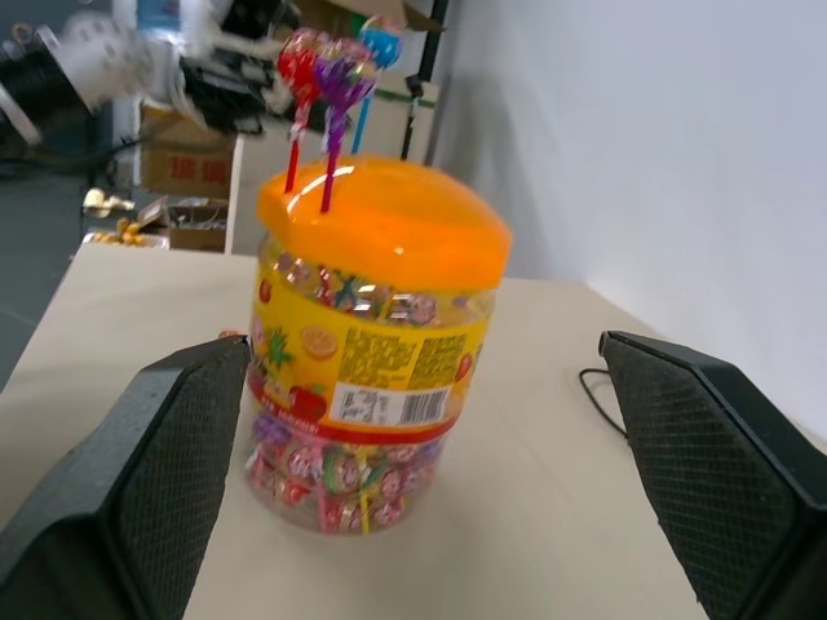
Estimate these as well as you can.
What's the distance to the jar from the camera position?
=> 0.244 metres
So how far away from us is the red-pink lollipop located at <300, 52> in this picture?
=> 0.221 metres
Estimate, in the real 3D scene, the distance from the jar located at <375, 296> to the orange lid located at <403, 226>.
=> 0.036 metres
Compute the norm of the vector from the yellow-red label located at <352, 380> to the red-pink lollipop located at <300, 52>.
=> 0.154 metres
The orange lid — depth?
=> 0.241 metres
